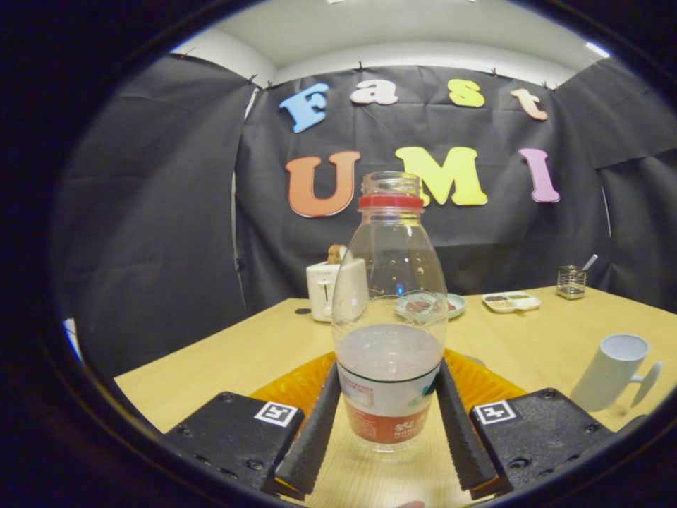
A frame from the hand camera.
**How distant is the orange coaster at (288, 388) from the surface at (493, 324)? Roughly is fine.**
512 millimetres.

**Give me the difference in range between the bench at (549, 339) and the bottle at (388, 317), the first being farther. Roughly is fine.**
189 millimetres.

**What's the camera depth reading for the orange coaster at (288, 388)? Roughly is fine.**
97 millimetres.

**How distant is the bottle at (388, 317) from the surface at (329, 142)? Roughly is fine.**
1008 millimetres.

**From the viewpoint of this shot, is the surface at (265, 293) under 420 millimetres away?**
No.

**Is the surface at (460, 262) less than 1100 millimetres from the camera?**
Yes.

